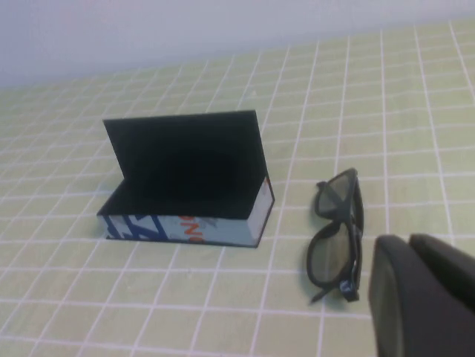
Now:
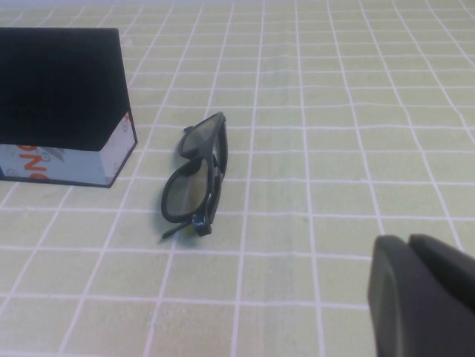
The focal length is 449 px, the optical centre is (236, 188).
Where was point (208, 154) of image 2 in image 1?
[346, 216]
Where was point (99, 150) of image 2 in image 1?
[246, 218]
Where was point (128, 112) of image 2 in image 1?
[265, 177]
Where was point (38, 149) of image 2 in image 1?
[195, 218]
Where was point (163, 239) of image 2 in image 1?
[313, 302]
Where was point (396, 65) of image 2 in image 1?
out of view
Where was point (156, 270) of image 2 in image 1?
[310, 334]
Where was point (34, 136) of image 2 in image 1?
[192, 206]
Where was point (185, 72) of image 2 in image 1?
[310, 120]
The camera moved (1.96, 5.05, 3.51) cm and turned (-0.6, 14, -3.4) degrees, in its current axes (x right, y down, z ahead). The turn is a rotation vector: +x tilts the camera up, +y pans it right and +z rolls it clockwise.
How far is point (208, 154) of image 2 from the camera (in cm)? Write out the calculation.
In image 1: (346, 216)
Lens distortion: small
Without the rotation = (346, 216) rotated by (0.6, -14, 3.4) degrees = (233, 214)
Parallax in y = 214 - 154 = 60 px
Pixels from centre = 214 - 188 = 26 px
Depth = (focal length * move down - pixels from centre * move ahead) / parallax = (449 * 5.05 - 26 * 3.51) / 60 = (2267.45 - 91.26) / 60 = 2176.19 / 60 = 36.3 cm
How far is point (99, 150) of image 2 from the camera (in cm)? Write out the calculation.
In image 1: (246, 218)
Lens distortion: small
Without the rotation = (246, 218) rotated by (0.6, -14, 3.4) degrees = (133, 211)
Parallax in y = 211 - 150 = 61 px
Pixels from centre = 211 - 188 = 23 px
Depth = (focal length * move down - pixels from centre * move ahead) / parallax = (449 * 5.05 - 23 * 3.51) / 61 = (2267.45 - 80.73) / 61 = 2186.72 / 61 = 35.8 cm
